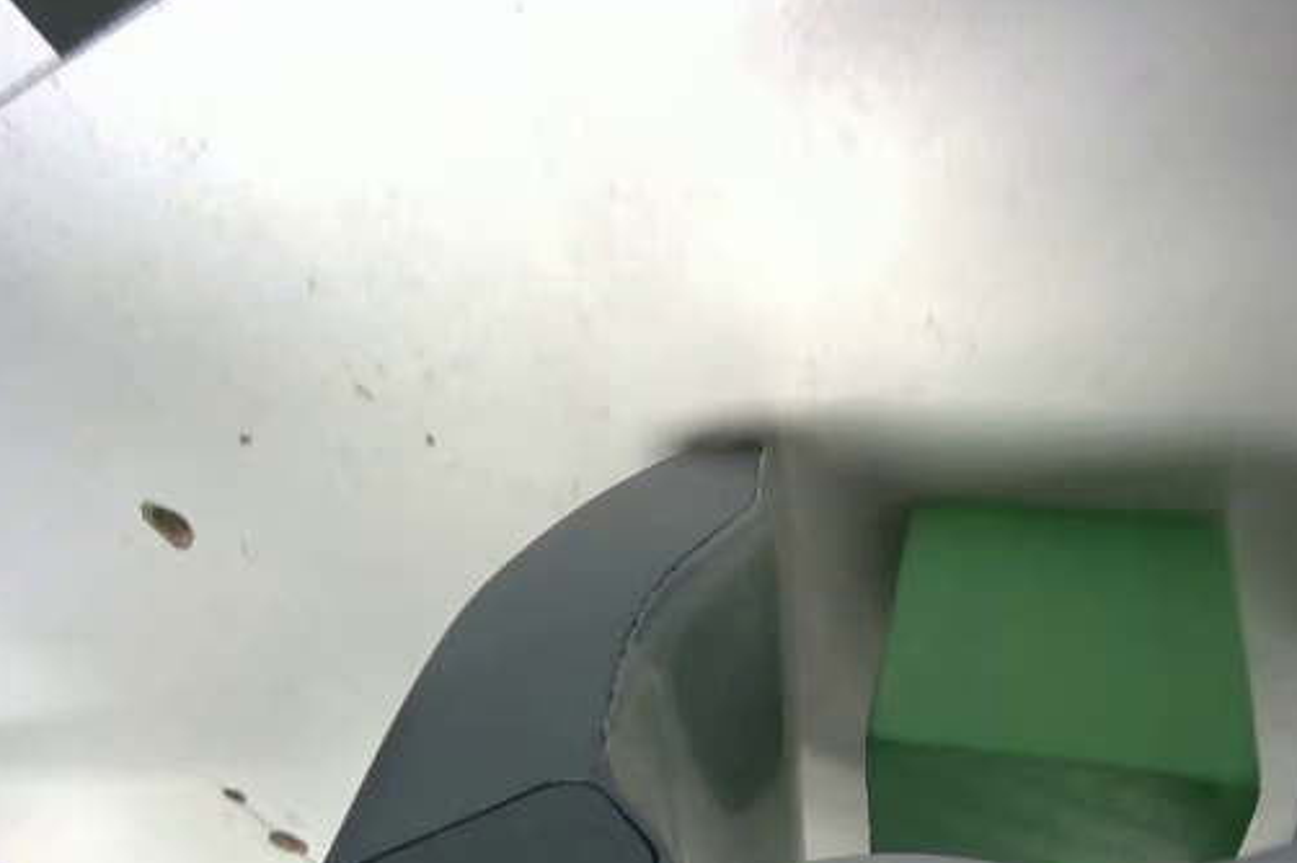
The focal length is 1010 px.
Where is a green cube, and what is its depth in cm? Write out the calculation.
Position in the image: (1060, 729)
Opposite edges: (880, 686), (1250, 695)
Size in the image = √((1250 − 880)² + (695 − 686)²) = 370 px
Real size ≈ 3.9 cm
Depth = focal length × real size ÷ size in the image = 1010 × 3.9 ÷ 370 = 10.6 cm
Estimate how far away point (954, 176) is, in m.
0.103
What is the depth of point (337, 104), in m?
0.114
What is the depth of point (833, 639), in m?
0.157
